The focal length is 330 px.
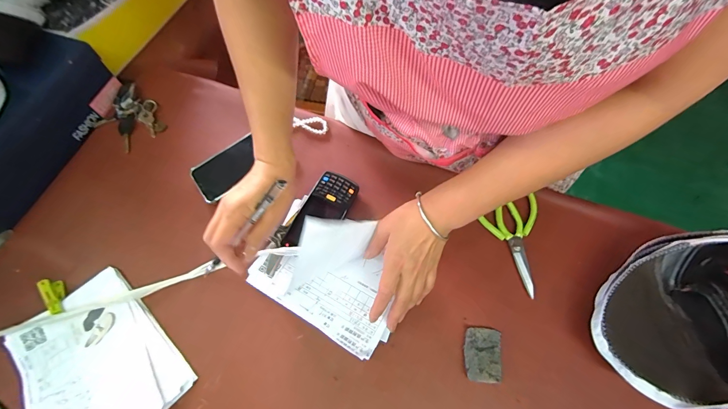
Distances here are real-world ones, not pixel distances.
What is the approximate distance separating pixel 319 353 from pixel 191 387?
173mm

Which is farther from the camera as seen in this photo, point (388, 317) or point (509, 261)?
point (509, 261)

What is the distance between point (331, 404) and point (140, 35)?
788mm

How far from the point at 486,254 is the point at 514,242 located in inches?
2.06

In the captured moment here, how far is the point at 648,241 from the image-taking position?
1.687 feet

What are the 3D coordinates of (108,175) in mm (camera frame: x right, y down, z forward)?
(-436, -49, 559)

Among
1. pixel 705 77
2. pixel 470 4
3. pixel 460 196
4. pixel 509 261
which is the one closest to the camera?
pixel 470 4

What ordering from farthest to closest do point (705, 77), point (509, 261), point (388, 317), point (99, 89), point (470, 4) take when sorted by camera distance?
point (99, 89) > point (509, 261) > point (388, 317) > point (705, 77) > point (470, 4)

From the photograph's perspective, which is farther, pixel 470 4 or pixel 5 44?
pixel 5 44

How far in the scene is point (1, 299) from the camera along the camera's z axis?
1.581ft

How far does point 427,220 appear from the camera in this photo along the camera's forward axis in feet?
1.29

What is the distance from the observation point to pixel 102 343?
455mm

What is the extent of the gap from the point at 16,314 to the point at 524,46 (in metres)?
0.71

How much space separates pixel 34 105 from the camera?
49.8 cm

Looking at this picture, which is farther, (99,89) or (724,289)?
(99,89)

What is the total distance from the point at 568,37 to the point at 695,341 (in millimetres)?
503

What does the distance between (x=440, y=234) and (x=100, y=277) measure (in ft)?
1.61

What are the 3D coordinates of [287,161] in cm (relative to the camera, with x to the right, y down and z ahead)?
(-9.4, -5.3, 40.3)

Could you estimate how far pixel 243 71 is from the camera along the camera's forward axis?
0.38 metres

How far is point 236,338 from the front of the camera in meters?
0.47

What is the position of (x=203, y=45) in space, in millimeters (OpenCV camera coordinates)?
(-362, -357, 738)

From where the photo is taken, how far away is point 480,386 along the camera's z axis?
1.478 ft

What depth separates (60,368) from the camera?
1.447ft
